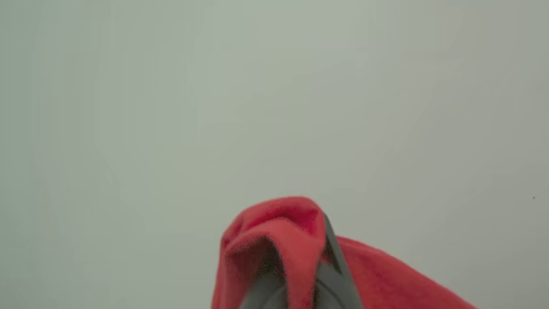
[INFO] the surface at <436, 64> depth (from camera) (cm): 60.4
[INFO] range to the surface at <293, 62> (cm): 60.2
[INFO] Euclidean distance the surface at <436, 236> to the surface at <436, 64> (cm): 30.5
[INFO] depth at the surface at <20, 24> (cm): 59.4
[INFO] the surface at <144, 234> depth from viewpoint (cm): 56.6
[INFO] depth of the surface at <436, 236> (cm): 57.3
